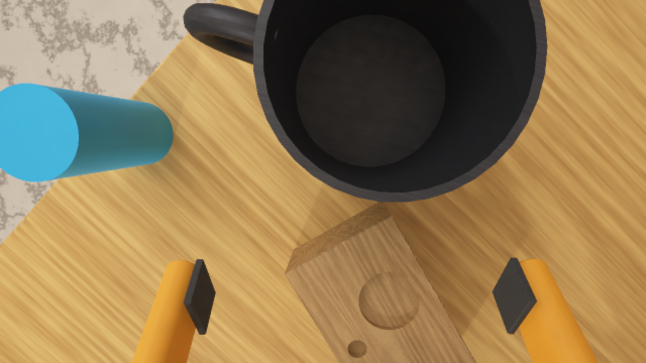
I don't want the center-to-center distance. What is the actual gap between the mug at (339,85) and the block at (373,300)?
about 16 millimeters
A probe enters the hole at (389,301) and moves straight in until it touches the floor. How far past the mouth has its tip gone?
about 3 millimeters
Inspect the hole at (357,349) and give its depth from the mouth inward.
about 4 millimeters
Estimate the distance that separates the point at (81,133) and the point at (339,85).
about 119 millimeters
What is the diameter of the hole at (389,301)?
about 29 millimeters
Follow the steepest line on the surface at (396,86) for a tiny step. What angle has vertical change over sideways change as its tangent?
about 0°
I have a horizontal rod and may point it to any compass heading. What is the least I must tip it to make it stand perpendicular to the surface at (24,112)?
about 90°
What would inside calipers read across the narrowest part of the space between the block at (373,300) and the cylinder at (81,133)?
about 89 millimeters
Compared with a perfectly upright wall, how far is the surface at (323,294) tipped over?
about 90°
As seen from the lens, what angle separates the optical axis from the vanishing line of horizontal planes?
about 83°
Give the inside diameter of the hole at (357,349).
about 9 millimeters
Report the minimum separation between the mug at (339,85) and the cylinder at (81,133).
about 46 millimeters
